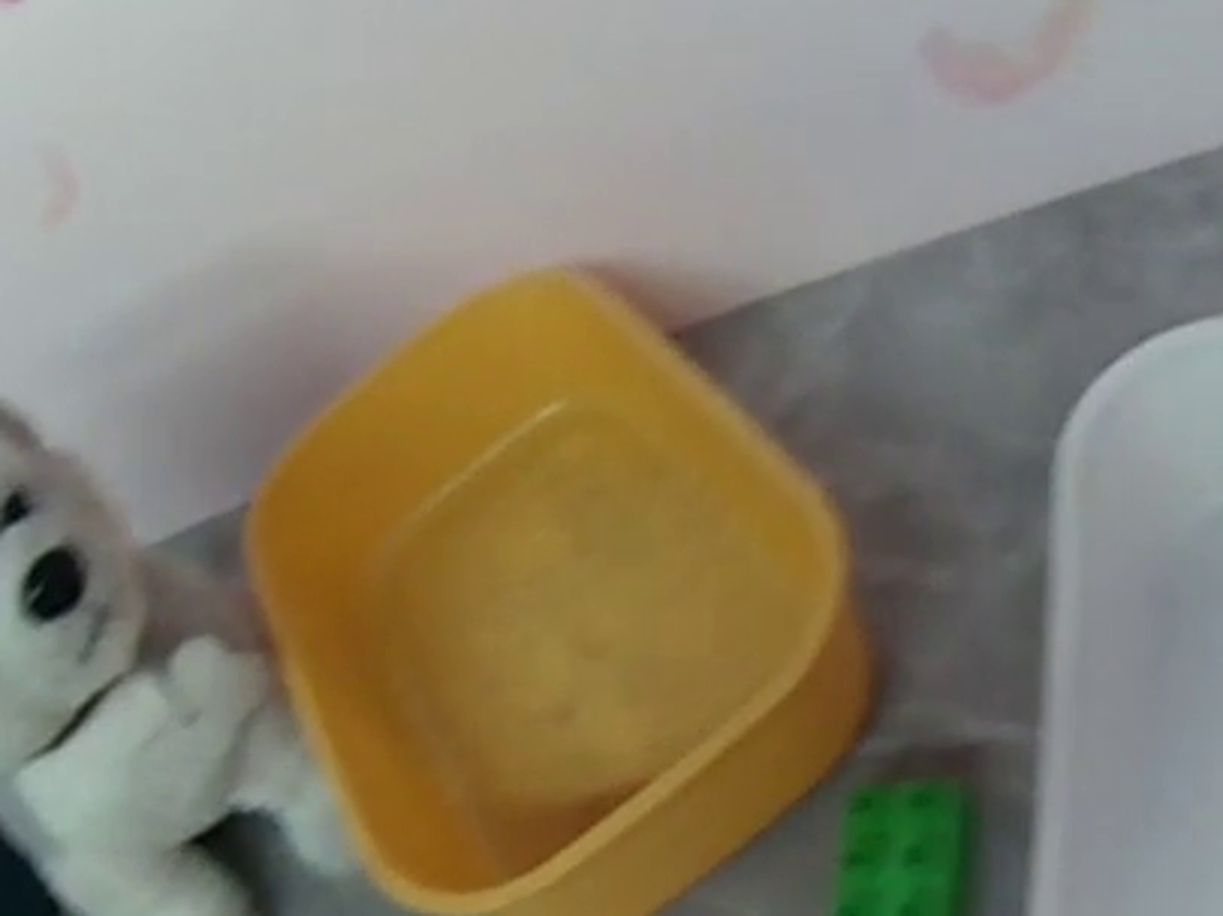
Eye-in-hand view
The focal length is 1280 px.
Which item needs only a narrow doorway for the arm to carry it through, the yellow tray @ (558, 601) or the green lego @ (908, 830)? the green lego
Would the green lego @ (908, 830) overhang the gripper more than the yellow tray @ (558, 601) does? no
